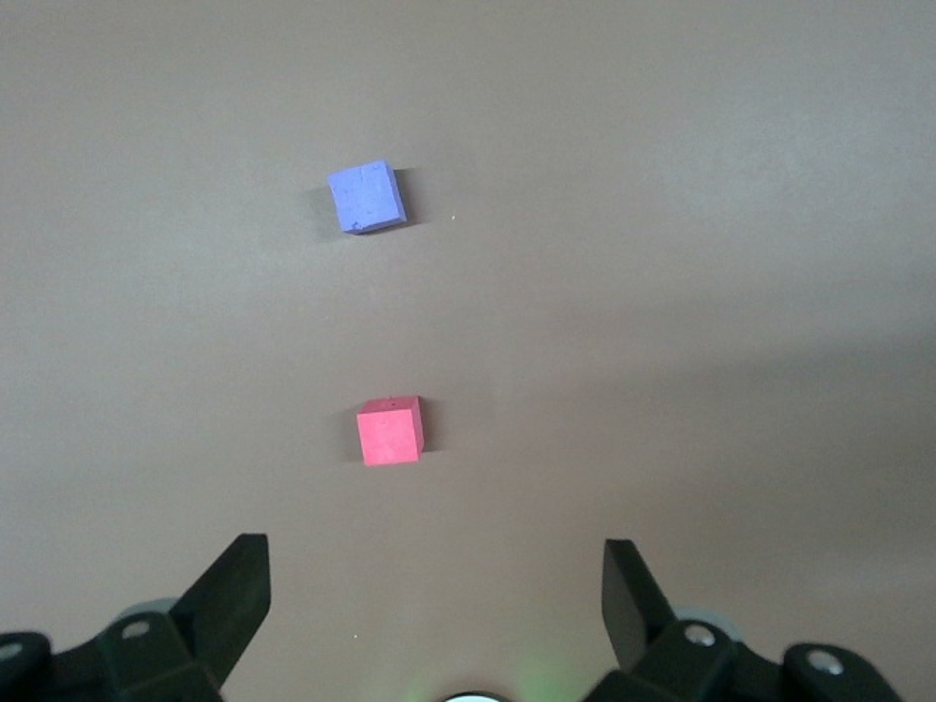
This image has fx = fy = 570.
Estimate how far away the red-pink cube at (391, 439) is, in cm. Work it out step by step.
True size: about 7.6 cm
Edges: (387, 398), (394, 465)
Size in the image = sqrt((394 - 387)^2 + (465 - 398)^2) = 67 px
Distance from the camera = focal length * true size / size in the image = 570 * 7.6 / 67 = 64.7 cm
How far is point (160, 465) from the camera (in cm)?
68.7
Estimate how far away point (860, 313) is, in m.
0.640
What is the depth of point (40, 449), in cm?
68.6
